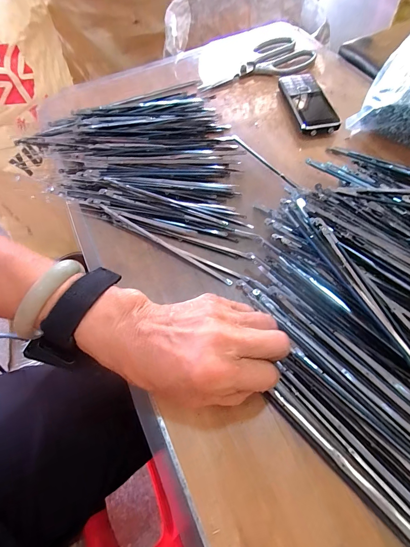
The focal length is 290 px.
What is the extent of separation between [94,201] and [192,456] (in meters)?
0.275

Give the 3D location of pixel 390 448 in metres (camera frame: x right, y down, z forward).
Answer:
(0.136, 0.128, 0.213)

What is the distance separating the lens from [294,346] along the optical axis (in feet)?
0.805

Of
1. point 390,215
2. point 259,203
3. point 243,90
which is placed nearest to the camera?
point 390,215

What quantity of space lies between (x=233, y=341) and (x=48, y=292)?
13.7 centimetres

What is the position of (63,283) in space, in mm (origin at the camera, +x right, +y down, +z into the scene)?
(-106, 7, 217)

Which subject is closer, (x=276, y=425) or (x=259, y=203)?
(x=276, y=425)

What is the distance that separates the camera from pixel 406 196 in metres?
0.294

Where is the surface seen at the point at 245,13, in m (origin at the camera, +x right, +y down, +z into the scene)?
(0.105, -0.665, 0.742)

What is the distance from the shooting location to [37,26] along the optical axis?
1.957 feet

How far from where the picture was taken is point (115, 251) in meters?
0.326

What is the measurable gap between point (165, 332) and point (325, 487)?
0.528ft

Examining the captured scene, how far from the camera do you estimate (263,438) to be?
0.743 feet

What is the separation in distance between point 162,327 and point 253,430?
112 mm

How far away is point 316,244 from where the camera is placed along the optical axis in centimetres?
25.6

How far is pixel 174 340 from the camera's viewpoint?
19.7 cm

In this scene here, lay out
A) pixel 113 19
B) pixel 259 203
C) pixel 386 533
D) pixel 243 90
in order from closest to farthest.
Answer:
1. pixel 386 533
2. pixel 259 203
3. pixel 243 90
4. pixel 113 19

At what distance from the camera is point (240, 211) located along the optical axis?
13.05 inches

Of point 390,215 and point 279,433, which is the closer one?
point 279,433

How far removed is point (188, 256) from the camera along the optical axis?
12.13 inches

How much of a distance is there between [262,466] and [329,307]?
13.6 cm

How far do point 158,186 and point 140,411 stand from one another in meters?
0.242

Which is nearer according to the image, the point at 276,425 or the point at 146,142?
the point at 276,425
